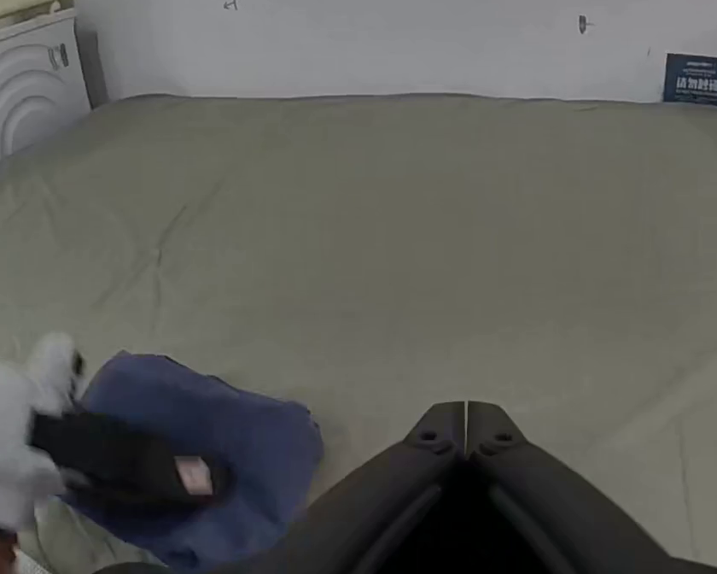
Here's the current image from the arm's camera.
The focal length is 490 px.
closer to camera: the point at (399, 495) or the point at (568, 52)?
point at (399, 495)
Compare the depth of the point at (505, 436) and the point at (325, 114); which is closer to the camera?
point at (505, 436)
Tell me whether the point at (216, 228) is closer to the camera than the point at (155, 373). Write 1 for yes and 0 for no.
0
